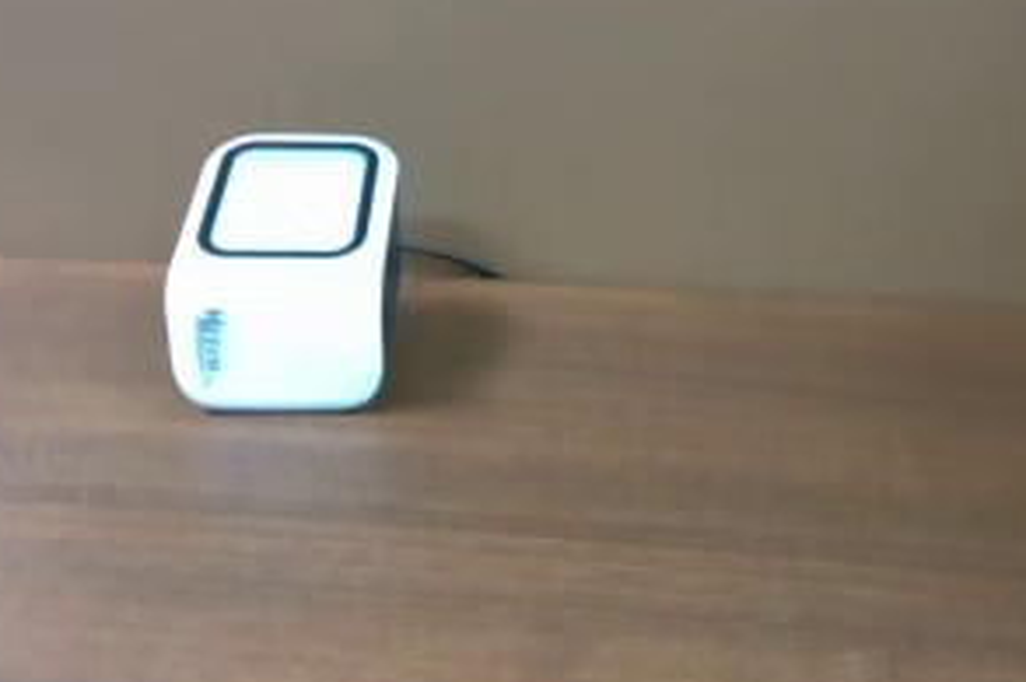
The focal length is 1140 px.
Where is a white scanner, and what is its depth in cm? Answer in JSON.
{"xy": [281, 264], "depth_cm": 47.9}
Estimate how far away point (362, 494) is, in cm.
44.1
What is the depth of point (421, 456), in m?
0.47
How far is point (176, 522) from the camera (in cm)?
41.9
